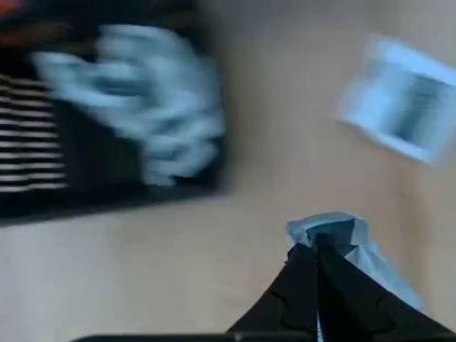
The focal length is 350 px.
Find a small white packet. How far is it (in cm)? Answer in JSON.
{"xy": [409, 96], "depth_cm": 19.3}
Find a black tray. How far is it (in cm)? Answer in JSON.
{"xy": [99, 185], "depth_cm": 23.7}
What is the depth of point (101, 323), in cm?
25.0
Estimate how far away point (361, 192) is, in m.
0.204
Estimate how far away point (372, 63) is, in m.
0.196
